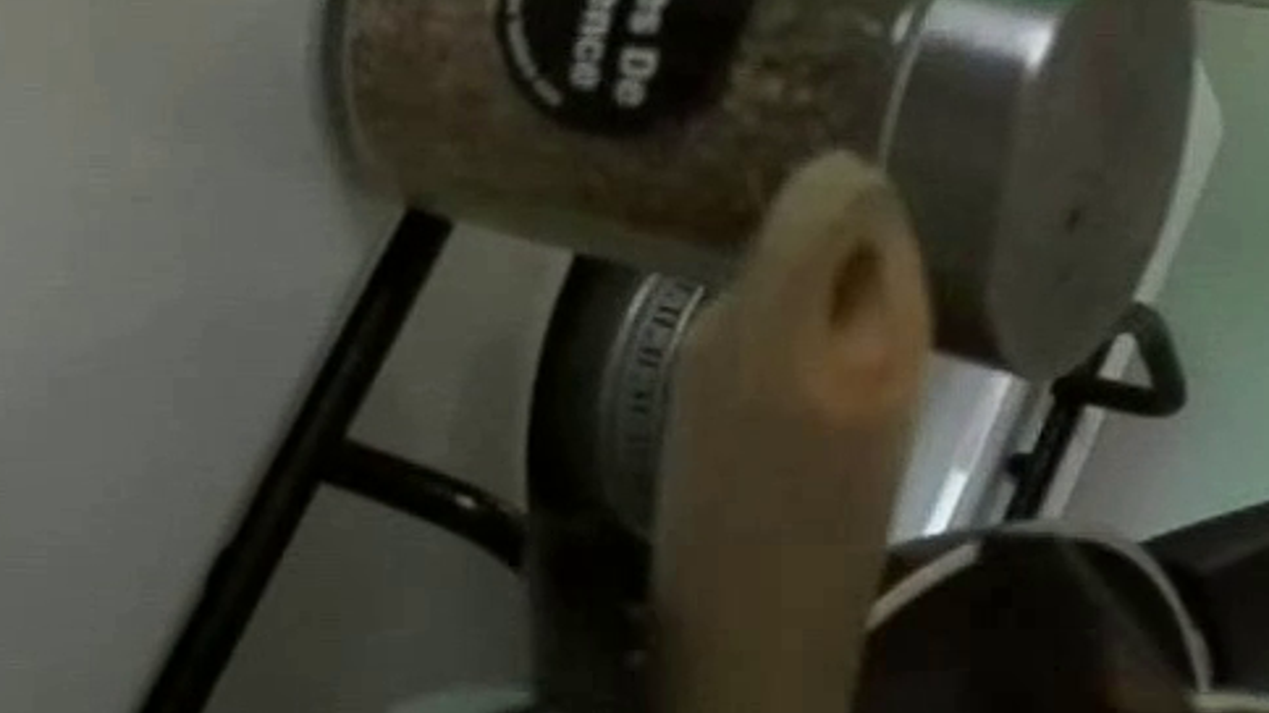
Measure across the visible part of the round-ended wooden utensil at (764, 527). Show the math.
Physical size ≈ 1.8 cm
Opposite edges: (658, 502), (885, 556)
Apparent size = √((885 − 658)² + (556 − 502)²) = 233 px
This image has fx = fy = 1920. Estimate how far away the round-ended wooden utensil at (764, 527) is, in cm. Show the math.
Depth = focal length × physical size / apparent size = 1920 × 1.8 / 233 = 14.8 cm
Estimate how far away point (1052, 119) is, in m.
0.179
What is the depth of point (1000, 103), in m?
0.178
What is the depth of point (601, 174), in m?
0.207
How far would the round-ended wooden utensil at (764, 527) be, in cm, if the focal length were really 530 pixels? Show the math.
Depth = focal length × physical size / apparent size = 530 × 1.8 / 233 = 4.1 cm
